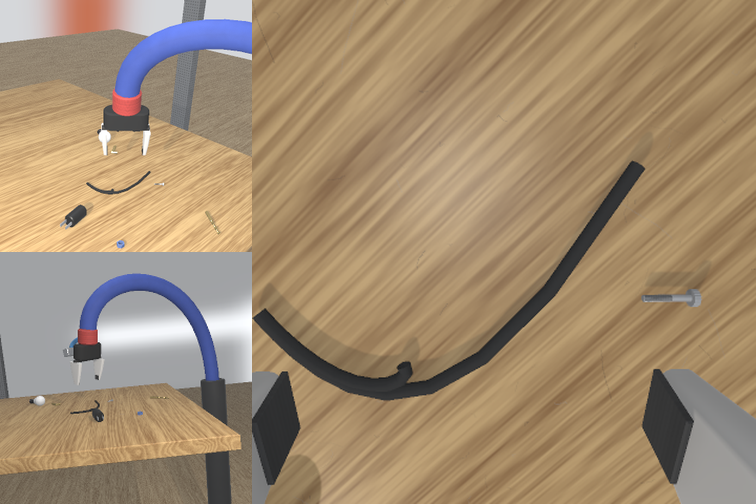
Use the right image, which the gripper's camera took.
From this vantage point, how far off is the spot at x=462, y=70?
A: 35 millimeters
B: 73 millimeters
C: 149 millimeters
C
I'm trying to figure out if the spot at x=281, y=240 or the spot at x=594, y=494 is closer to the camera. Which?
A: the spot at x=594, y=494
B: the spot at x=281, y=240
B
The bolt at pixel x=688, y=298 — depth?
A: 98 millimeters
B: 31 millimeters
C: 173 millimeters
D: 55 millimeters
C
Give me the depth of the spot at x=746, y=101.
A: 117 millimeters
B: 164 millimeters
B
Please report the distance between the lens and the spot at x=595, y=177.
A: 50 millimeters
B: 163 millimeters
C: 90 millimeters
B
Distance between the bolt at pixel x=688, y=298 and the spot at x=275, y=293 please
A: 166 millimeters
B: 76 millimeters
A
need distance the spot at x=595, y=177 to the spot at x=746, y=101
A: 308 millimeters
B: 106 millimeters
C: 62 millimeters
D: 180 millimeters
C
